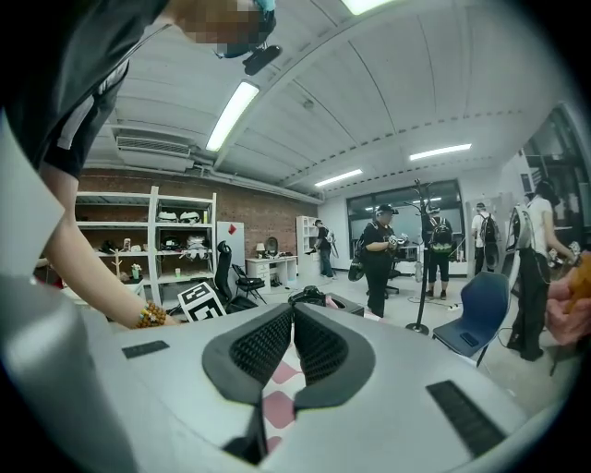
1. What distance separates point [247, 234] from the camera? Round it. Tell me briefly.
3.4 m.
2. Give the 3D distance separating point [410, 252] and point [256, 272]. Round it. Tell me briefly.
4.1 m or so.
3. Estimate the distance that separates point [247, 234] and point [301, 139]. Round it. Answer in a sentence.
That's roughly 2.4 m.
